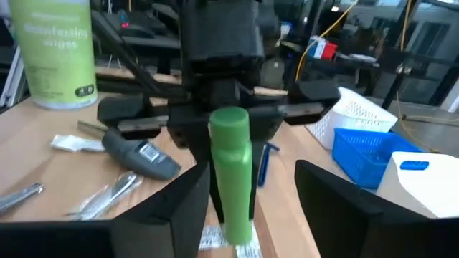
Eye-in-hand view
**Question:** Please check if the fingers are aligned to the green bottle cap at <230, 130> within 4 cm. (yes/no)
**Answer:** Yes.

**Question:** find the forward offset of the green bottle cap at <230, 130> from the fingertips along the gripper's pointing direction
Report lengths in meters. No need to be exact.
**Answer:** 0.02

